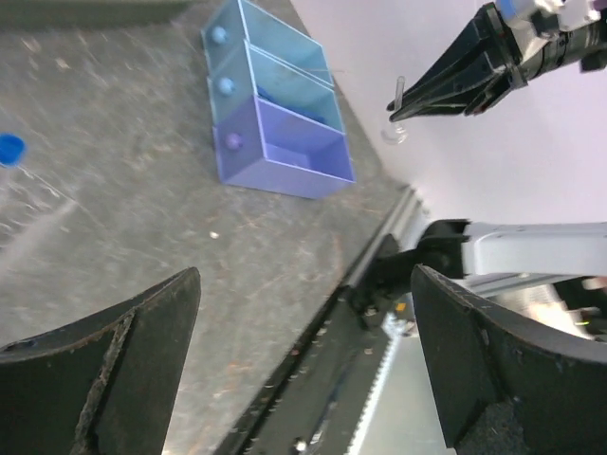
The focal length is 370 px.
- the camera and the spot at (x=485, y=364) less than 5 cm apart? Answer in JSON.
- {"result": false}
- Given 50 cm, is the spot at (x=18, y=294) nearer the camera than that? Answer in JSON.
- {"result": true}
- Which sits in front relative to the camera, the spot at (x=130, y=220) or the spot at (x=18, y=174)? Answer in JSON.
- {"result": "spot at (x=18, y=174)"}
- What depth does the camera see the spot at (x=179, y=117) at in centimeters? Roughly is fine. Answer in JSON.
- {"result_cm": 40}
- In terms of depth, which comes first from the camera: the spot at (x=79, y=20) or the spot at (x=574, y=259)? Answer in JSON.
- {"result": "spot at (x=79, y=20)"}
